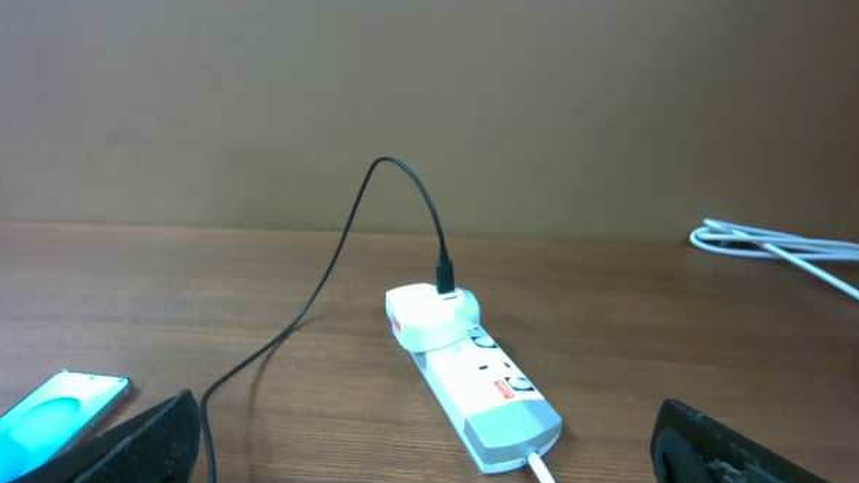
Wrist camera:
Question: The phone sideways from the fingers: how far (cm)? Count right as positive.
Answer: -26.6

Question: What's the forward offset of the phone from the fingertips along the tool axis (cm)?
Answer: 17.3

